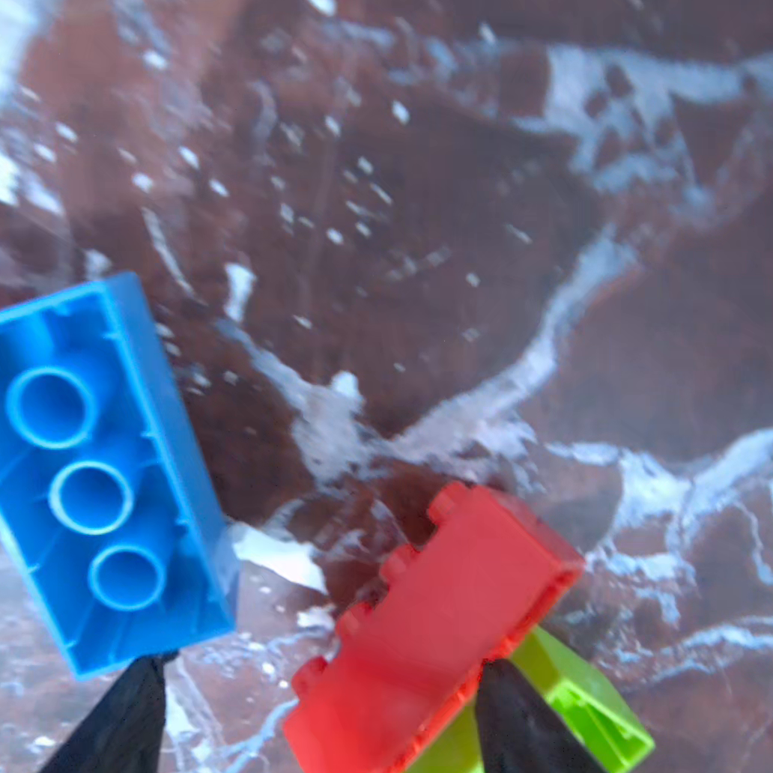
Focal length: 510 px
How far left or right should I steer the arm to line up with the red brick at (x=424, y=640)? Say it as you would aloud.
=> two centimetres right
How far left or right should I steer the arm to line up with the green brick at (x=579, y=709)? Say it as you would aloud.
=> six centimetres right
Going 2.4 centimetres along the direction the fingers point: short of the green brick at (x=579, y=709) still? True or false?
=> false
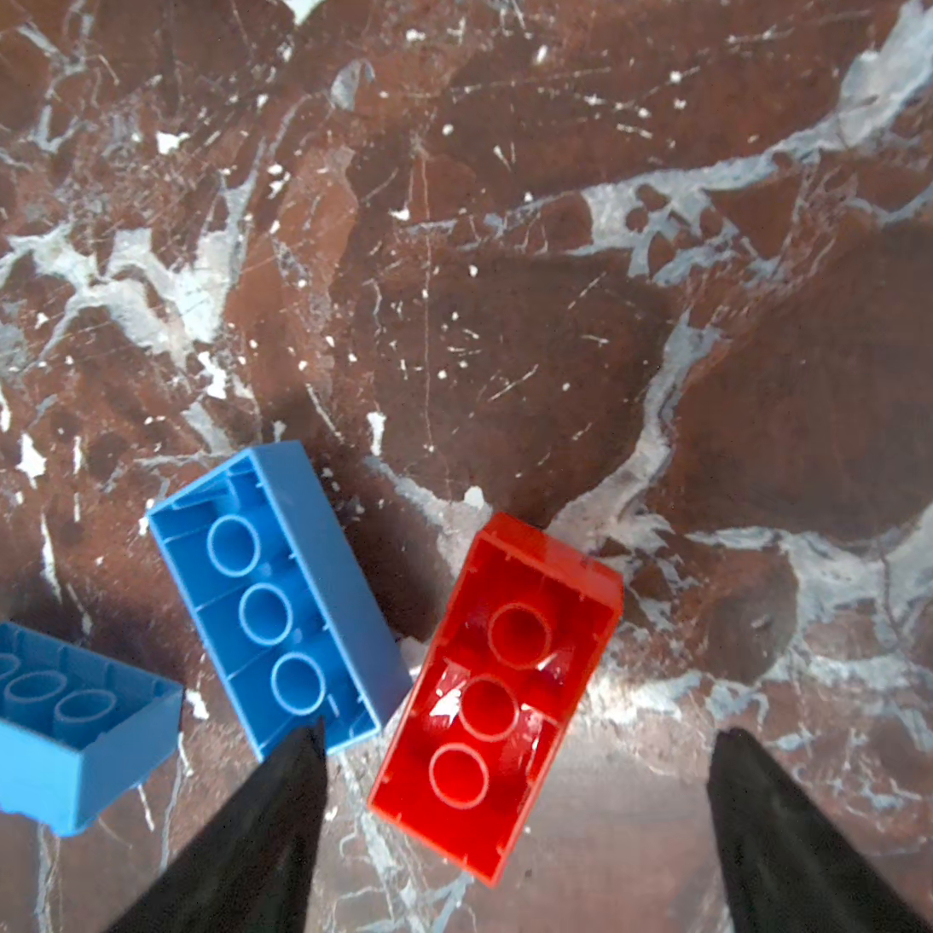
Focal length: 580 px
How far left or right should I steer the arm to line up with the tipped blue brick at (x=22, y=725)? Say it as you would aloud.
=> eleven centimetres left
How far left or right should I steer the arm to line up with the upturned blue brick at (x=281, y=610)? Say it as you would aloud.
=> five centimetres left
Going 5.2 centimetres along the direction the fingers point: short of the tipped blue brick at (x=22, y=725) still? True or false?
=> false
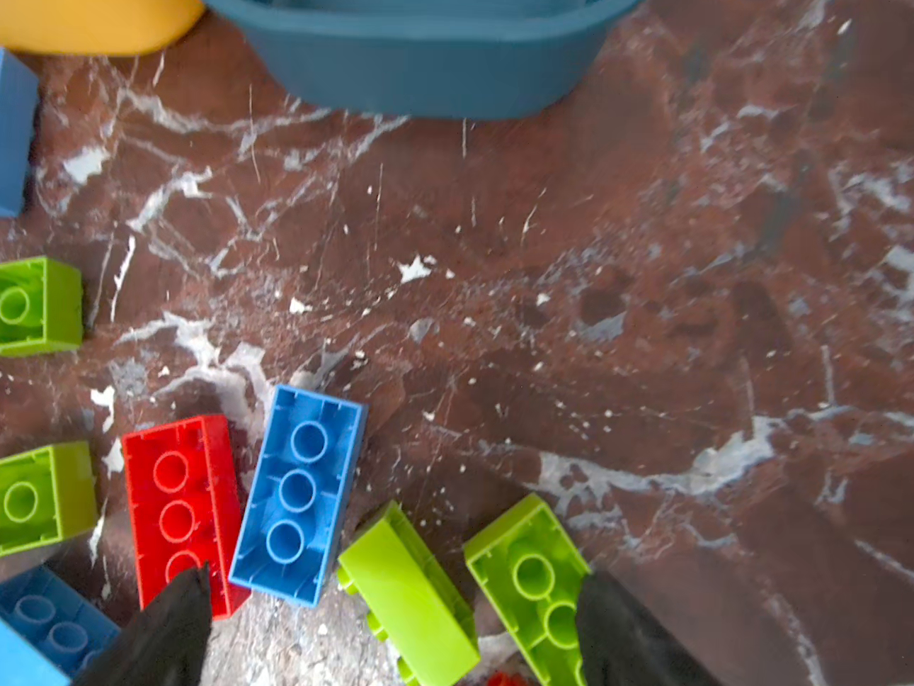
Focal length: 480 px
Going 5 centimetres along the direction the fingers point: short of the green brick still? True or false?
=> false
